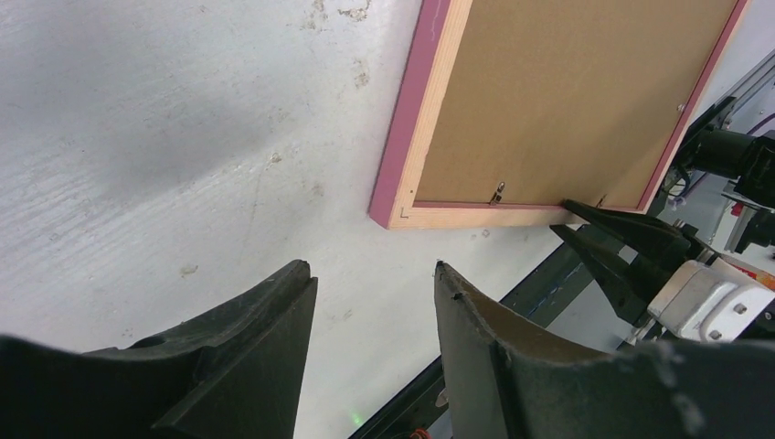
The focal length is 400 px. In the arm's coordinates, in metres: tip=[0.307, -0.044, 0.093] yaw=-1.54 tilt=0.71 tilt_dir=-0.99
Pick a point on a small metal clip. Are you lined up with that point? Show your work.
Small metal clip: pixel (502, 185)
Spot straight below the gripper: (280, 188)
Offset right in the picture: about 0.175 m
Offset up in the picture: about -0.042 m
Picture right, in the arm's axes = (cos(yaw), sin(yaw)) = (cos(-1.54), sin(-1.54)) = (0.031, -1.000)
Picture up, in the arm's axes = (-sin(yaw), cos(yaw)) = (1.000, 0.031)
Move = offset right * picture right + offset up * picture up = 0.175 * (0.031, -1.000) + (-0.042) * (1.000, 0.031) = (-0.037, -0.176) m
Target = tip + move = (0.307, -0.044) + (-0.037, -0.176) = (0.270, -0.220) m
Distance to move = sqrt((-0.037)^2 + (-0.176)^2) = 0.180 m
Lined up (within 0.02 m)? 0.180 >= 0.02, so no
